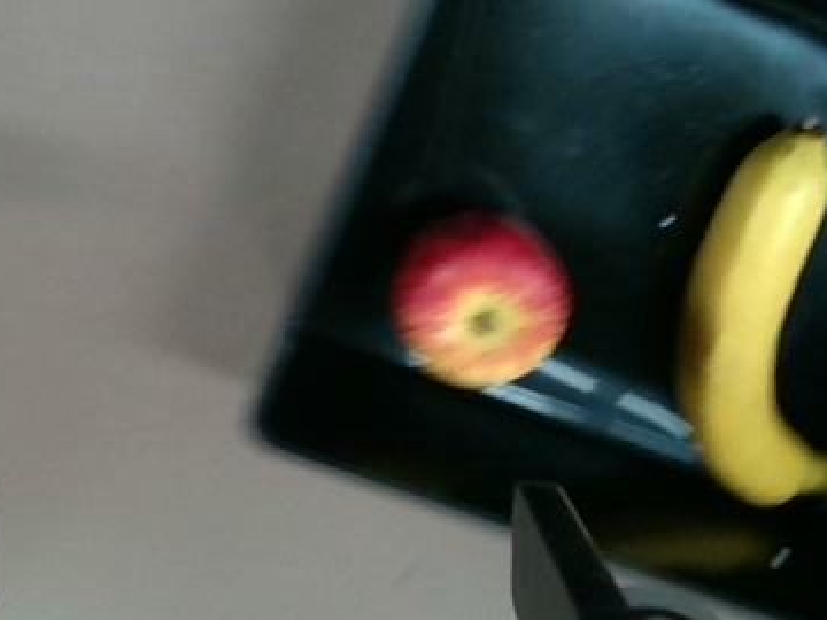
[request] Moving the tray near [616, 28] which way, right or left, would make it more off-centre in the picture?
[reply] Right
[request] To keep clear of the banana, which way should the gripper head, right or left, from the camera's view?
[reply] Left
